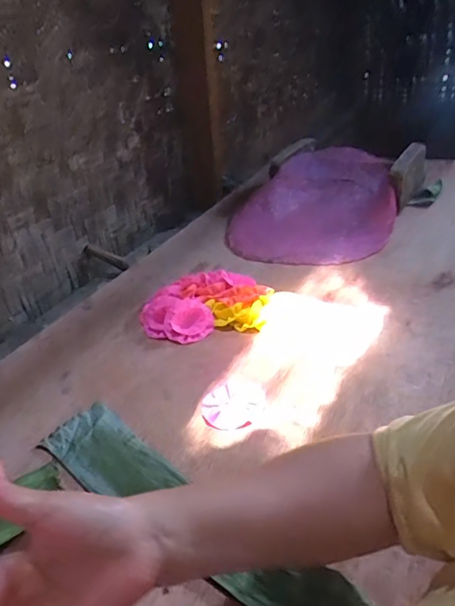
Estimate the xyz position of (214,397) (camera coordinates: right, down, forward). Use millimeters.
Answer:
(-17, 122, 614)

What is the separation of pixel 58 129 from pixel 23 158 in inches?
3.82

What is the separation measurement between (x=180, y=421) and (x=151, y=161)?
848 mm

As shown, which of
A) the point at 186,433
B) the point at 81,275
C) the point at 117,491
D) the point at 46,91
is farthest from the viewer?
the point at 81,275

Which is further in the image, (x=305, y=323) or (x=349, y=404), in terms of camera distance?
(x=305, y=323)

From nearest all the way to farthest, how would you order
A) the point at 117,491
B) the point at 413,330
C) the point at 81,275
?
the point at 117,491, the point at 413,330, the point at 81,275

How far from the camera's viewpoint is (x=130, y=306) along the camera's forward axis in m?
0.883

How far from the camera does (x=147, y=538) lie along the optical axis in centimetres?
29.8

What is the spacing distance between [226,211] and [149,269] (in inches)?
15.06

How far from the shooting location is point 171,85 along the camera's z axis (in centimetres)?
119.1

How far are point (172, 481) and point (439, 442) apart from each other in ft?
0.989

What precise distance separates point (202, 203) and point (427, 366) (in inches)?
40.83

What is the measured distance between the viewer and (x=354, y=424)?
21.42 inches

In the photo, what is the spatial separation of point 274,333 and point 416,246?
1.130 feet

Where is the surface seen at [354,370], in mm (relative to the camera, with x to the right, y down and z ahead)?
(165, 88, 622)

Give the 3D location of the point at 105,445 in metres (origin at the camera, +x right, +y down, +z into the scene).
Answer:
(-0.146, 0.170, 0.571)

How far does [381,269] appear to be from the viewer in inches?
32.64

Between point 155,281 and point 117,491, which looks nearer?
point 117,491

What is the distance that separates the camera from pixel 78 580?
28.8cm

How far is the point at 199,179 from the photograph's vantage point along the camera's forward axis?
1.452m

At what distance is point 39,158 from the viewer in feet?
3.101

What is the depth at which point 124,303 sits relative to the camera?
87.7cm
